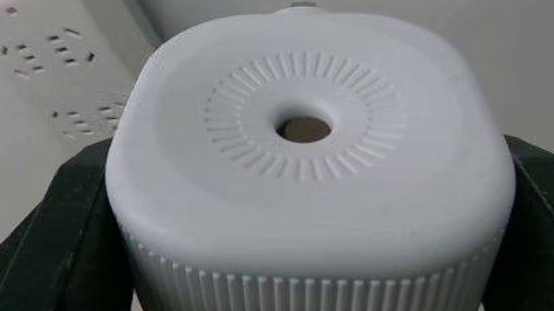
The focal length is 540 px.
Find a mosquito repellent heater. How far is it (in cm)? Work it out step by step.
Position in the image: (310, 169)
Edge pixels: (108, 196), (503, 227)
Size in the image = sqrt((503 - 108)^2 + (227 - 196)^2) = 396 px
Real size: about 5.0 cm
Distance = focal length * real size / size in the image = 540 * 5.0 / 396 = 6.8 cm
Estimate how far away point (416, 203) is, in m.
0.064
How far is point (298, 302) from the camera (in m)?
0.063
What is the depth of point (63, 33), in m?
0.230
